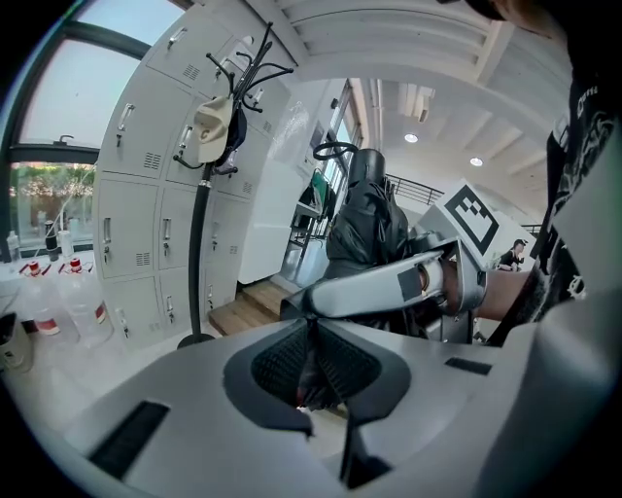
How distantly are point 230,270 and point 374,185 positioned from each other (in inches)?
44.06

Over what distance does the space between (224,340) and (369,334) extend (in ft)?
0.278

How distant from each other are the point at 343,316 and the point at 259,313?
3.887ft

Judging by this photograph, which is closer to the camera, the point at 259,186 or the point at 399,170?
the point at 259,186

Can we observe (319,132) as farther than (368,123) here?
No

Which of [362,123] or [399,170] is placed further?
[399,170]

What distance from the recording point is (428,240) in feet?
0.359

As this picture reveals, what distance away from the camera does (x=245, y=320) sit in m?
0.976

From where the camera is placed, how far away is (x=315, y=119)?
1.759 m

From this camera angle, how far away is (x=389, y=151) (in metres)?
5.103

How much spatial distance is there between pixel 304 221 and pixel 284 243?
1226mm

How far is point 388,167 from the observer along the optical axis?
18.032 feet

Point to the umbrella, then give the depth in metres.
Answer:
(368, 219), 0.116 metres

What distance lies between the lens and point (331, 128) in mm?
2747

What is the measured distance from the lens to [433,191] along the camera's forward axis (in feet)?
16.162

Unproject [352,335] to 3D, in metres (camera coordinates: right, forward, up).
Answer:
(0.025, 0.079, -0.052)

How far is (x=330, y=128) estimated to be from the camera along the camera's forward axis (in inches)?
105.98

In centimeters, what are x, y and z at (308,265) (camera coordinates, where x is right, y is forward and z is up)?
(-3.6, 220.4, -24.3)
